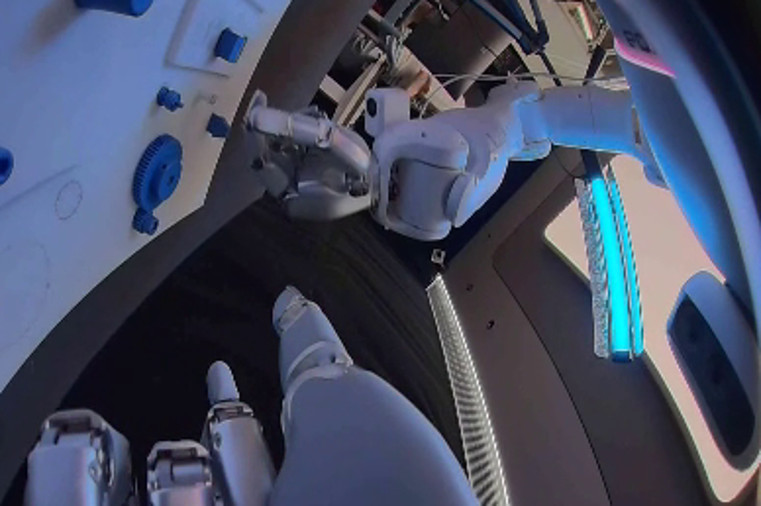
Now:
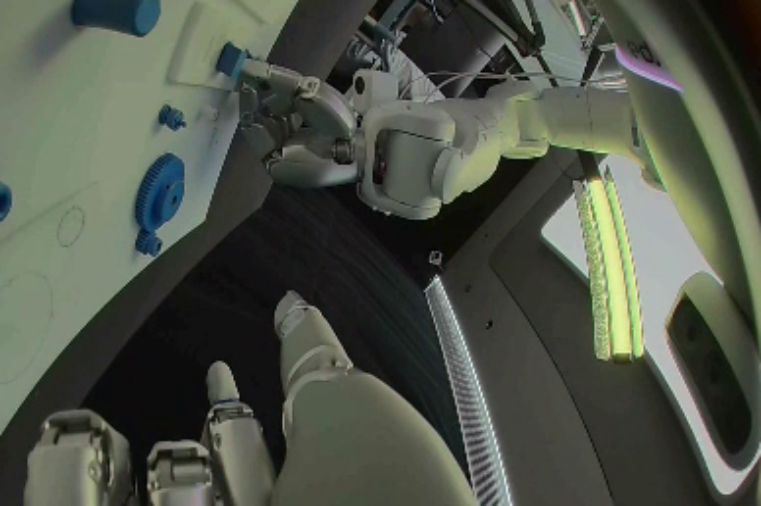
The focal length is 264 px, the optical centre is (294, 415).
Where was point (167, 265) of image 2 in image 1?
[165, 247]
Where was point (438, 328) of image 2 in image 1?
[439, 326]
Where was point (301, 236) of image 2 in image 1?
[302, 229]
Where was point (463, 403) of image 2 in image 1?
[463, 403]
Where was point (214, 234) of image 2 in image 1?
[213, 220]
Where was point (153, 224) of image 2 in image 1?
[151, 203]
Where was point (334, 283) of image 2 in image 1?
[335, 277]
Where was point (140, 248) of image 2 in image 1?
[137, 226]
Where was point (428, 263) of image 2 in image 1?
[430, 262]
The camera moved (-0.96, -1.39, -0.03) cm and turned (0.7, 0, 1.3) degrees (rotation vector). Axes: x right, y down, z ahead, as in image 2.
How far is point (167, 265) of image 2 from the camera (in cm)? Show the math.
Match in image 1: (165, 247)
Lens distortion: too large to triangulate
Depth by eye: about 32.3 cm
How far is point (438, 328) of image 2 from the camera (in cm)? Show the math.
Match in image 1: (439, 326)
Lens distortion: too large to triangulate
Depth by eye: about 228.3 cm
